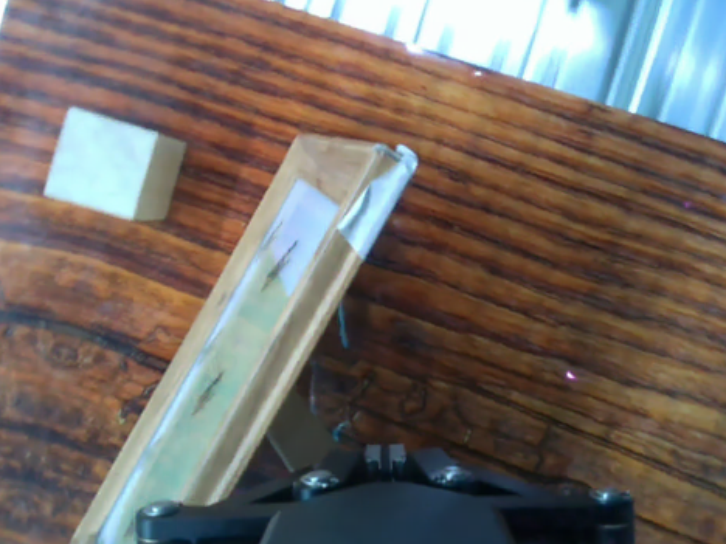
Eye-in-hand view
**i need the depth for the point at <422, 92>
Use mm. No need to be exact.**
approx. 498 mm

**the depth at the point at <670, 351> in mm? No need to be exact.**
approx. 504 mm

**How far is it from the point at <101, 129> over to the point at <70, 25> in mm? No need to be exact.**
approx. 107 mm

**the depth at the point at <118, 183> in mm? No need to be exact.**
approx. 450 mm

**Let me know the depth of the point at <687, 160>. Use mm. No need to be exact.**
approx. 494 mm

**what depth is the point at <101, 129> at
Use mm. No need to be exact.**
approx. 447 mm

